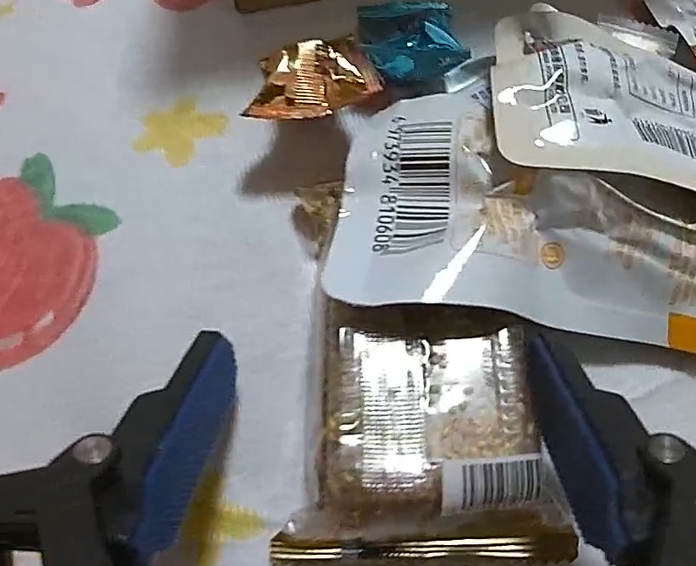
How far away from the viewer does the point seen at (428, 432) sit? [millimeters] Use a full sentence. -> Relative to the camera, the point seen at (428, 432) sits at a depth of 101 mm.
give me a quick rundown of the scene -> A gripper with two dark fingers is positioned around a clear packet with gold trim, lying on a white cloth printed with red fruit and yellow flower or star shapes. More shiny food-style packets overlap behind it on the right. Two small foil-wrapped pieces, one orange-gold and one teal, sit near the top.
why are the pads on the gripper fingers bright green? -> They're not green, they're blue.
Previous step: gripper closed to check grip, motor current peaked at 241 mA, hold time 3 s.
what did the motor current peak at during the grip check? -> 241 mA
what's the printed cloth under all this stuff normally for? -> It's normally used to cover and protect a table.
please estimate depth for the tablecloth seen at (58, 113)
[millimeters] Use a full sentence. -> Looking through the camera, the tablecloth seen at (58, 113) is about 181 mm away.
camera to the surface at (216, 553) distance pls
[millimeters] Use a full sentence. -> The distance between the lens and the surface at (216, 553) is 111 mm.
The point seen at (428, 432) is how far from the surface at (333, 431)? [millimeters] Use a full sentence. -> The distance separating the surface at (333, 431) and the point seen at (428, 432) is roughly 18 mm.
